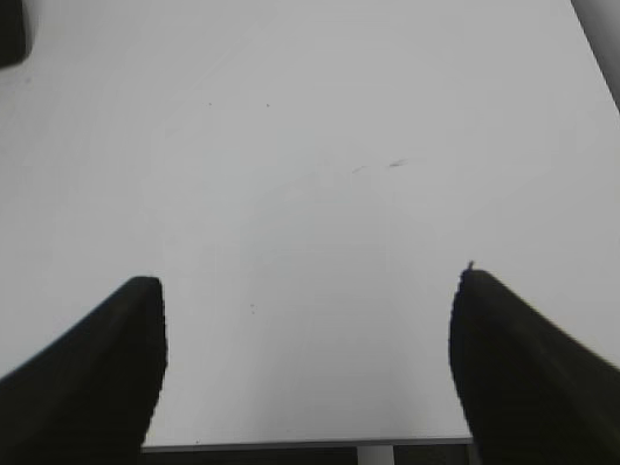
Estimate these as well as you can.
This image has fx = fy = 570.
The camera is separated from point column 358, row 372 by 32.5 centimetres.
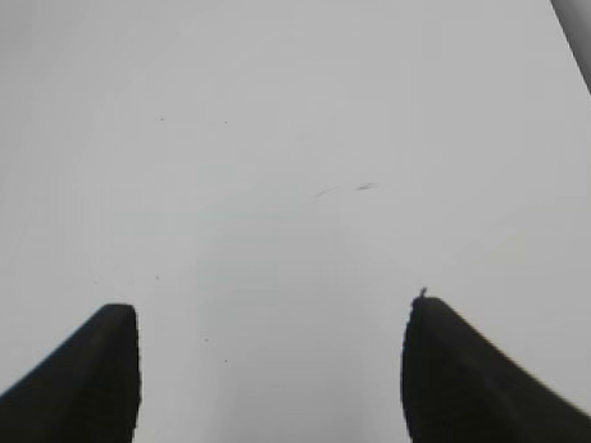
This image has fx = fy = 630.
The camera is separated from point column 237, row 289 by 35.2 centimetres.
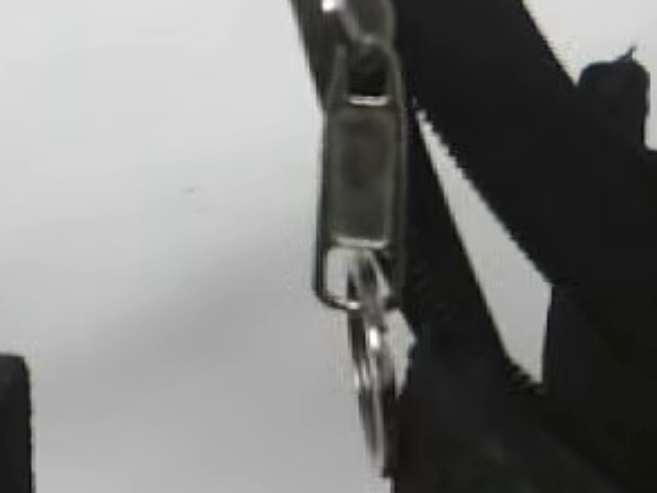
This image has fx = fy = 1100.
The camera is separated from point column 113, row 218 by 39.2 centimetres.
